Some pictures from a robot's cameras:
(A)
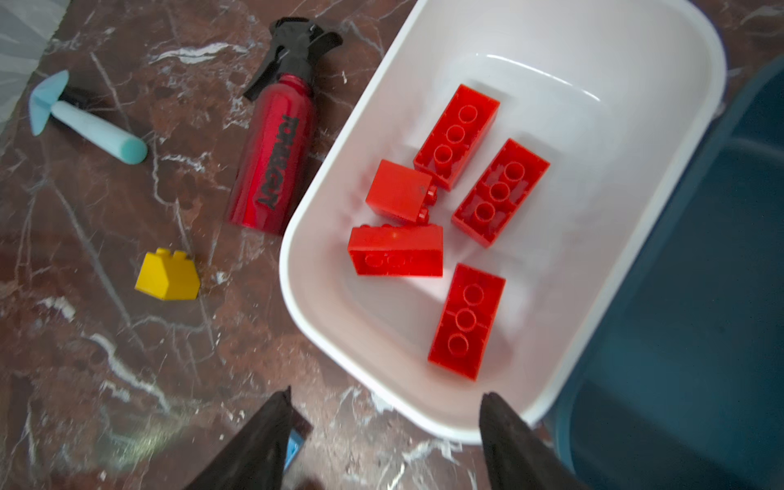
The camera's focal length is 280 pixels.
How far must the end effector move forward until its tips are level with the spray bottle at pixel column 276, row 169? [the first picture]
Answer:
approx. 0.144 m
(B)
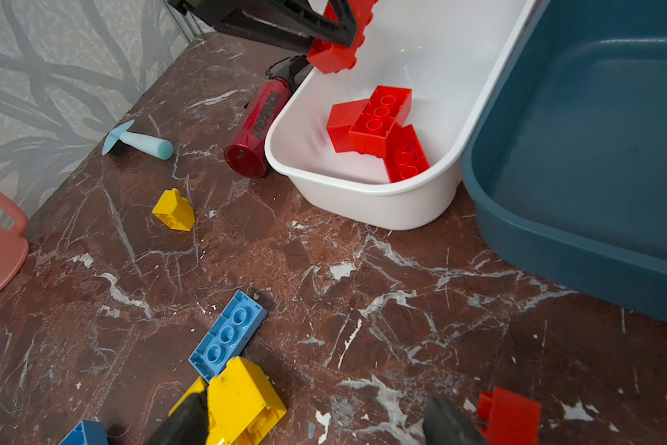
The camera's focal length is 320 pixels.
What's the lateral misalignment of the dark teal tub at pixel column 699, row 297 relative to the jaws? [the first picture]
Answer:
right 0.201 m
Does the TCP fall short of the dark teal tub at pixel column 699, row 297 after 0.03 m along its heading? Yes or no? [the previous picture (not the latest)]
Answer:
yes
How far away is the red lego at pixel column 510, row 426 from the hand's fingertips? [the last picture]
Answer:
approx. 0.113 m
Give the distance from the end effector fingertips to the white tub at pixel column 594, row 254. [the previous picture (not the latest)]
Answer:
approx. 0.139 m
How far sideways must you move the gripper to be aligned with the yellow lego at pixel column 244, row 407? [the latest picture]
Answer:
left 0.040 m
